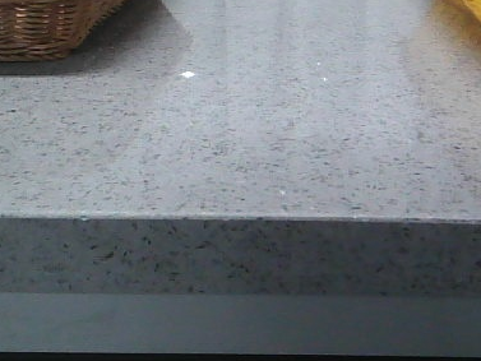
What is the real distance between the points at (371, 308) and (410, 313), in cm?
1.8
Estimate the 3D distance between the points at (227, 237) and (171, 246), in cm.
2.4
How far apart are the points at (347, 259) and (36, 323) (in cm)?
15.4
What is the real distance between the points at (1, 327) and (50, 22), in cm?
18.5
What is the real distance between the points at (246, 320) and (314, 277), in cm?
5.4
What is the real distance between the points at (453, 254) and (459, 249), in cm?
0.3
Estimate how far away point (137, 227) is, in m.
0.25
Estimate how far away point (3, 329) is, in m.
0.30
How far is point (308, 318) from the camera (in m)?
0.29
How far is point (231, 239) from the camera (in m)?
0.26
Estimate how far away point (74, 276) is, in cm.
26.3
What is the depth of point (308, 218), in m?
0.25
